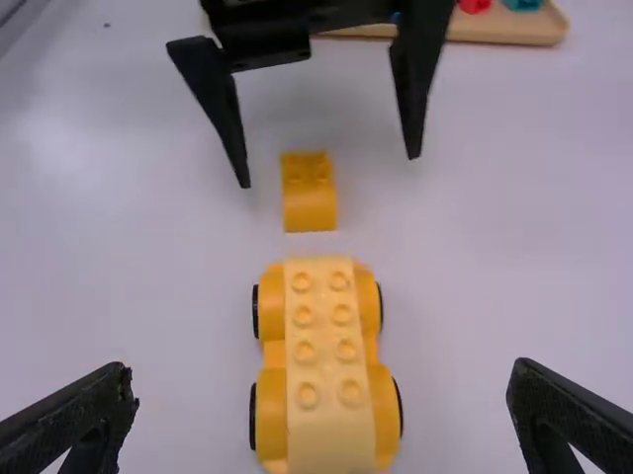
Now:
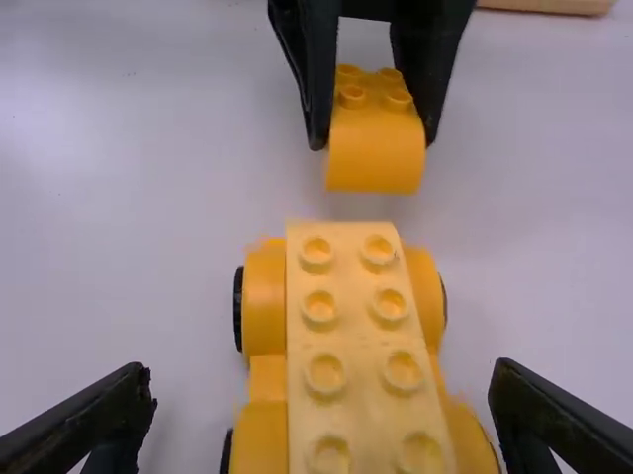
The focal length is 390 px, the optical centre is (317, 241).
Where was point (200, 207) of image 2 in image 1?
[224, 236]
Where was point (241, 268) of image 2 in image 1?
[256, 285]
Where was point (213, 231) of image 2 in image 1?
[234, 254]
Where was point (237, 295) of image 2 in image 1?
[254, 304]
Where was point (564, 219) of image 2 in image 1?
[488, 240]
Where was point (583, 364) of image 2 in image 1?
[479, 345]
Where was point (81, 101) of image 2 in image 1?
[129, 147]
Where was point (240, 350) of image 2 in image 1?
[257, 337]
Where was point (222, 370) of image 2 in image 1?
[245, 350]
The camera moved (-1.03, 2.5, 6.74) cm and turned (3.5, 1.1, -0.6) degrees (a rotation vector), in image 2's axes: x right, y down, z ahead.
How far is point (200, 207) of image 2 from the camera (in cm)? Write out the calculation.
In image 1: (224, 236)
Lens distortion: small
Without the rotation = (224, 236) rotated by (-3.5, -1.1, 0.6) degrees = (216, 259)
Parallax in y = 259 − 207 = 52 px
Pixels from centre = 259 − 241 = 18 px
Depth = (focal length × move down − pixels from centre × move ahead) ÷ parallax = (390 × 2.5 − 18 × 6.74) ÷ 52 = (975 − 121.32) ÷ 52 = 853.68 ÷ 52 = 16.4 cm
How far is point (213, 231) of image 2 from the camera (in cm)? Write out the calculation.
In image 1: (234, 254)
Lens distortion: small
Without the rotation = (234, 254) rotated by (-3.5, -1.1, 0.6) degrees = (226, 277)
Parallax in y = 277 − 231 = 46 px
Pixels from centre = 277 − 241 = 36 px
Depth = (focal length × move down − pixels from centre × move ahead) ÷ parallax = (390 × 2.5 − 36 × 6.74) ÷ 46 = (975 − 242.64) ÷ 46 = 732.36 ÷ 46 = 15.9 cm
